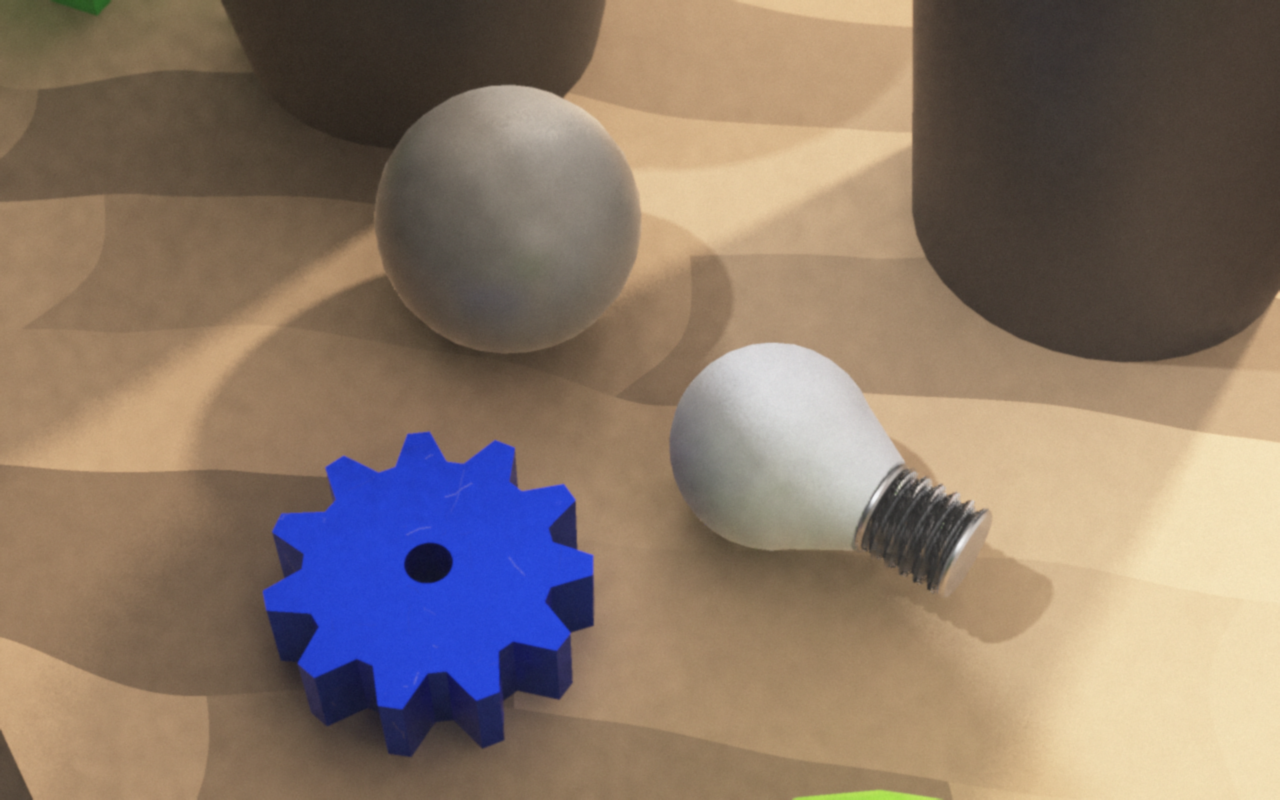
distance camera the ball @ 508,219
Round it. around 26 centimetres
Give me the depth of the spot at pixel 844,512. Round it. around 25 centimetres
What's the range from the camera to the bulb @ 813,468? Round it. around 25 centimetres
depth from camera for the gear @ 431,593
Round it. around 25 centimetres
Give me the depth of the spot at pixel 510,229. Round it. around 26 centimetres
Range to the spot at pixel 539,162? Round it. around 26 centimetres
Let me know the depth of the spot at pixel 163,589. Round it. around 26 centimetres
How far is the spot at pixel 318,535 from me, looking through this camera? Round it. around 25 centimetres
